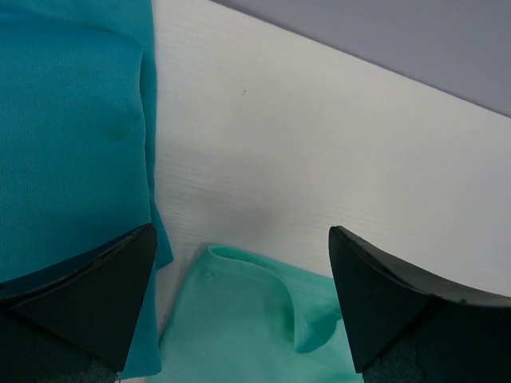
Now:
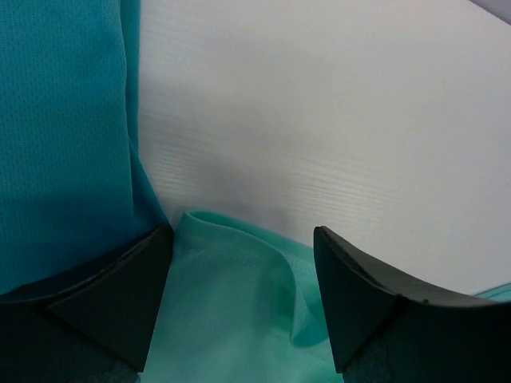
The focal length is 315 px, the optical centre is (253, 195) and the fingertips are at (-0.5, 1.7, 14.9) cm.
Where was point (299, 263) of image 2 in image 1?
[300, 285]
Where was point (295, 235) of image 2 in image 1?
[296, 263]
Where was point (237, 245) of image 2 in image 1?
[245, 274]
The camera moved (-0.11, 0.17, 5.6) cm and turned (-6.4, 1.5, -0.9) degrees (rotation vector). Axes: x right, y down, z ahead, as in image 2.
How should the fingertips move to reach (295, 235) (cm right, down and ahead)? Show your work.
Same point in image 1: (296, 263)
Lens distortion: small
Corrected for the turn = (296, 263) rotated by (6.4, -1.5, 0.9) degrees = (286, 227)
Disparity in x = 286 − 295 = -9 px, too small to triangulate
Depth ≈ 17.9 cm
Right of the camera = (x − centre x) × depth / focal length = (295 − 253) × 17.9 / 315 = 2.4 cm
Down from the camera = (y − centre y) × depth / focal length = (235 − 195) × 17.9 / 315 = 2.3 cm
From the fingertips = (right, down, depth) − fingertips = (2.4, 2.3, 17.9) − (-0.5, 1.7, 14.9) = (2.9, 0.6, 3.0) cm
Between the fingers? no
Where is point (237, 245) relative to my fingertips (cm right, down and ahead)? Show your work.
Same point in image 1: (245, 274)
Lens distortion: small, but there's too little parallax to triangulate reliably
Depth ≈ 16.2 cm
Right of the camera = (x − centre x) × depth / focal length = (237 − 253) × 16.2 / 315 = -0.8 cm
Down from the camera = (y − centre y) × depth / focal length = (245 − 195) × 16.2 / 315 = 2.6 cm
From the fingertips = (right, down, depth) − fingertips = (-0.8, 2.6, 16.2) − (-0.5, 1.7, 14.9) = (-0.3, 0.9, 1.3) cm
Between the fingers? maybe
